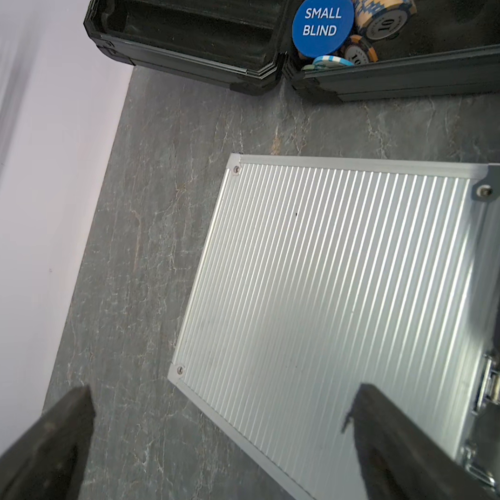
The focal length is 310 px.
### Teleop check — nudging the hand 0.89 in forward, would it still be short of the chrome latch at [495, 382]? Reply YES or NO.
YES

### left shift needed to align gripper with the chrome latch at [495, 382]? Reply YES or NO.
NO

